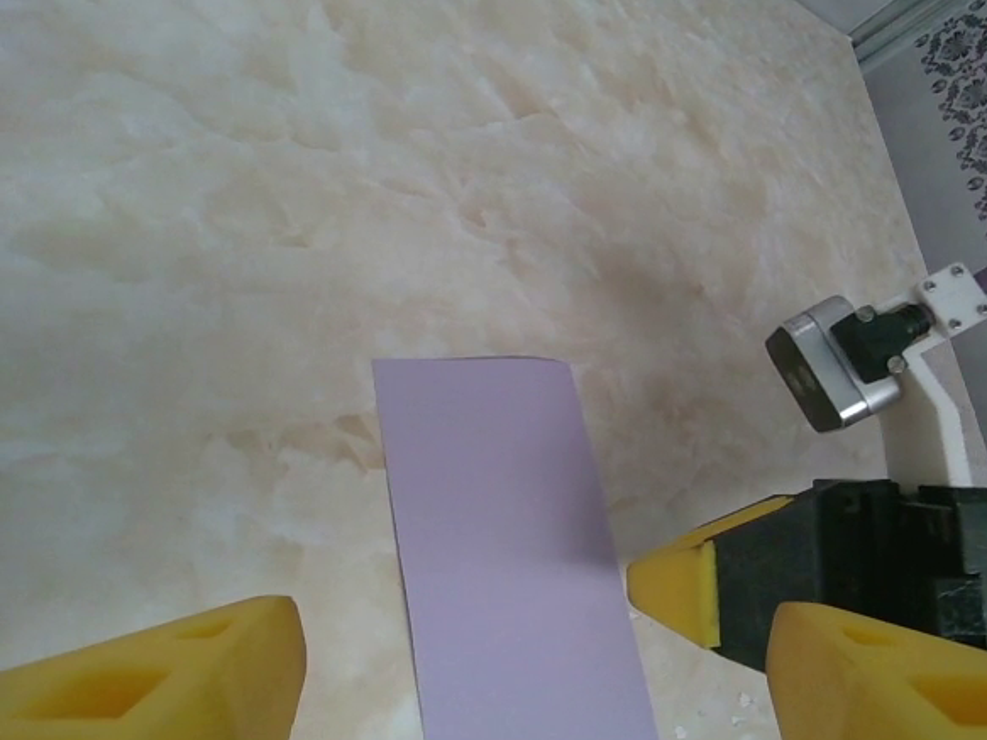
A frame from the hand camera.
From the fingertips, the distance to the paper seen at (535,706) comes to 0.171 m.
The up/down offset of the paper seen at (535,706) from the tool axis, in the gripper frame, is 0.139 m down.
